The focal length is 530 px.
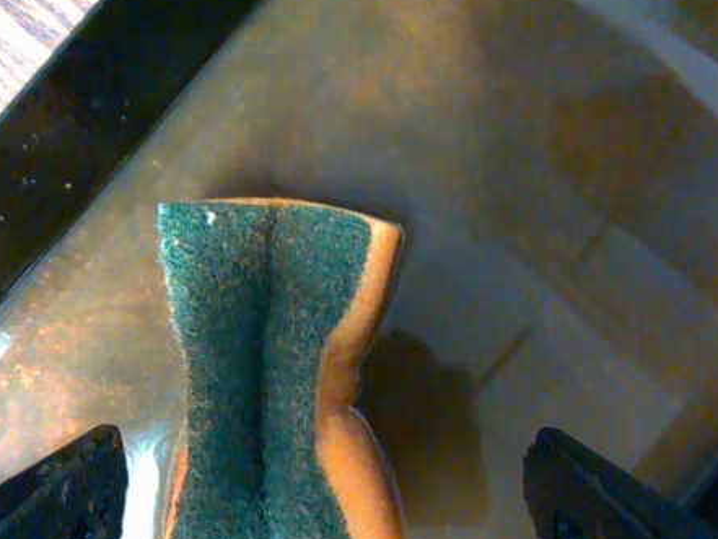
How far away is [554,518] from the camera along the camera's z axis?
8.7 cm

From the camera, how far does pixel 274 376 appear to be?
0.108 meters

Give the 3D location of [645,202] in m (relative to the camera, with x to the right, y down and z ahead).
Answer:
(0.077, -0.018, 0.147)

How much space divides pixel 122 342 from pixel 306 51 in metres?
0.096

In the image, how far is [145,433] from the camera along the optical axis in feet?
0.459

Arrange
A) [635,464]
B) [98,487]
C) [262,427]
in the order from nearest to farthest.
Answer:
[98,487] → [262,427] → [635,464]

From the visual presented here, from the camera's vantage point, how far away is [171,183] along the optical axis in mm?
144

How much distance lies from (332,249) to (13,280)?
0.306ft

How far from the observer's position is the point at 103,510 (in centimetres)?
8.9

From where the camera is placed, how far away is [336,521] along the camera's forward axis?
0.104 metres

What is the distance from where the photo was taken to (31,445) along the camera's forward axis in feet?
0.455

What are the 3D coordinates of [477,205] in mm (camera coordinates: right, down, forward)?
(32, -17, 146)

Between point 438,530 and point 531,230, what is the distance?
0.083 metres

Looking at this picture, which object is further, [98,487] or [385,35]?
[385,35]

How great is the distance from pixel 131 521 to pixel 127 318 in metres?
0.055

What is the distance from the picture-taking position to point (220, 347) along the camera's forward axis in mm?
109

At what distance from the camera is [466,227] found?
146 millimetres

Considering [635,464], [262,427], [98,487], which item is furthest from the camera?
[635,464]

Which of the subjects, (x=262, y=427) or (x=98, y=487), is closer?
(x=98, y=487)

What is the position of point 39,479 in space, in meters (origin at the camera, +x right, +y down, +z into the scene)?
(-0.044, 0.029, 0.070)

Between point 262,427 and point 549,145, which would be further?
point 549,145

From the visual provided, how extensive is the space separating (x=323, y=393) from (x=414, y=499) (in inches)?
2.07

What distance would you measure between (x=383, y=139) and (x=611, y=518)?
0.346ft
